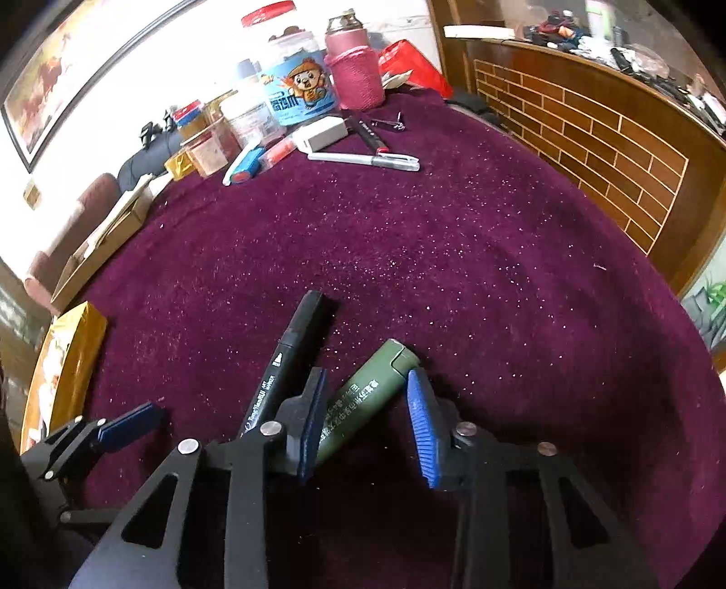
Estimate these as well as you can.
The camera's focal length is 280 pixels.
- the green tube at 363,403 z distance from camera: 115 millimeters
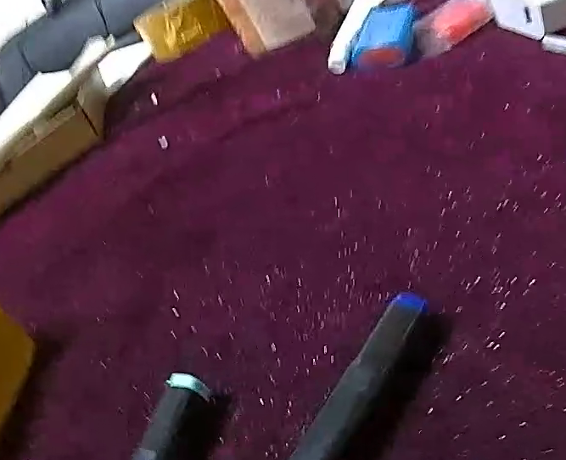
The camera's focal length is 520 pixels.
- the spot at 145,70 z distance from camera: 544 millimeters
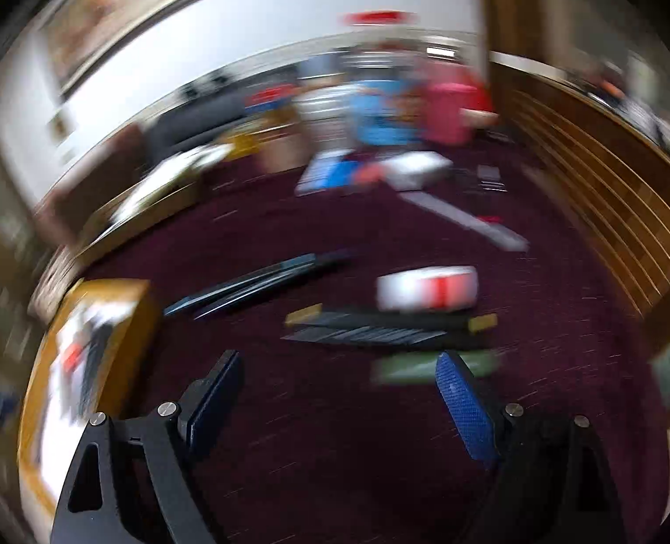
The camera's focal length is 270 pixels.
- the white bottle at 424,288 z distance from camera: 187 millimeters
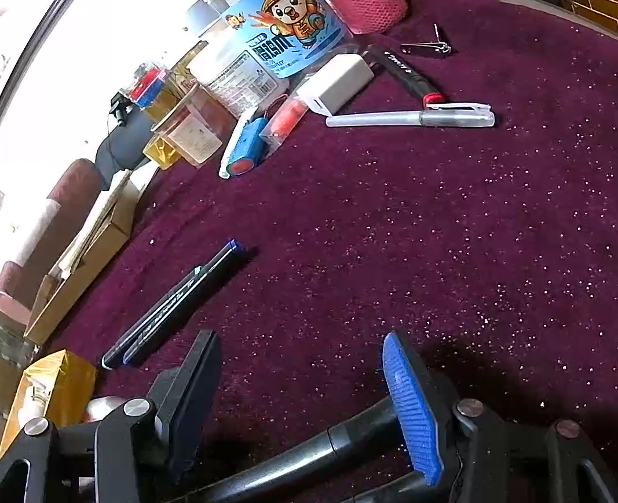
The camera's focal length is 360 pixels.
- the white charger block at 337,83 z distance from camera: 273 millimeters
